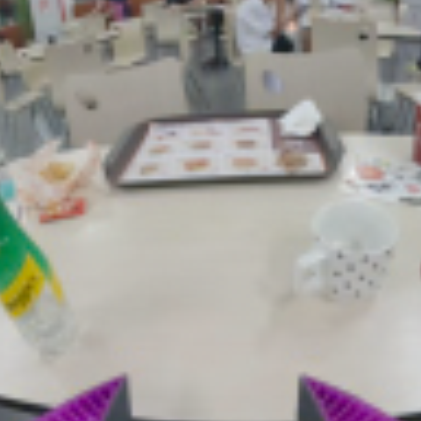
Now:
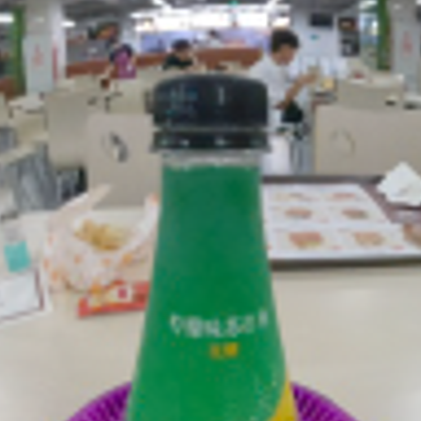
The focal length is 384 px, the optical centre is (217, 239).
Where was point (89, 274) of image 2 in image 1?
[46, 196]
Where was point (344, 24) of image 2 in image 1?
out of view
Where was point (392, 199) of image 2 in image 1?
[286, 130]
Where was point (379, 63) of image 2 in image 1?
out of view
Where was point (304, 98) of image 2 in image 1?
[293, 30]
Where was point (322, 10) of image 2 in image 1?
out of view
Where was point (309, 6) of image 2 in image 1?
out of view
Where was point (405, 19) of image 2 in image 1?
out of view
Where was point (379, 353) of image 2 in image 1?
[205, 239]
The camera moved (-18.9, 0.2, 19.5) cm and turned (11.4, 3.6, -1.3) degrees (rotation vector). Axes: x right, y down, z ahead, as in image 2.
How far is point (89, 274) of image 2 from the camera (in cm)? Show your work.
Match in image 1: (46, 196)
Lens distortion: too large to triangulate
Depth ≈ 38.4 cm
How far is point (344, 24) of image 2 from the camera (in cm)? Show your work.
Match in image 1: out of view, so can't triangulate
Depth ≈ 614.5 cm
